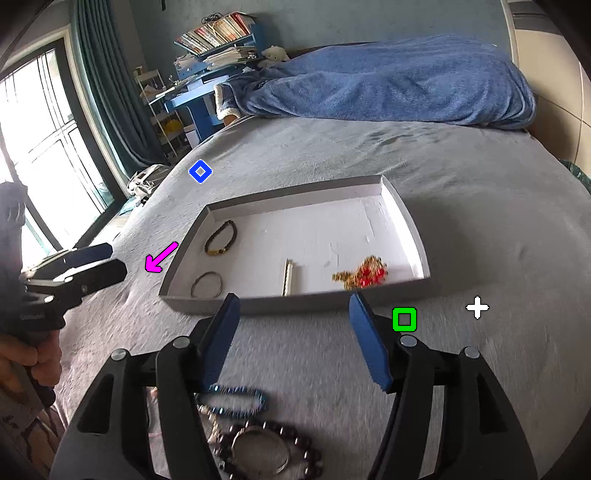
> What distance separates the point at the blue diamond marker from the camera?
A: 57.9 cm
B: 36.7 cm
A
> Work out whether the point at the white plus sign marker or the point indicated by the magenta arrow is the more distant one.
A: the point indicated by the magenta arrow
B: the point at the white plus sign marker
A
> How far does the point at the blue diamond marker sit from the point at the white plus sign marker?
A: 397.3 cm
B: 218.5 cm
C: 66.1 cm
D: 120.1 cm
C
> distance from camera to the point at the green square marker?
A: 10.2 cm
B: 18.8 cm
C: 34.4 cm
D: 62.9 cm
B
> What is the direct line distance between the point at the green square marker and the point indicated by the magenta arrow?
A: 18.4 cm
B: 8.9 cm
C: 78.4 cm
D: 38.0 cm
D
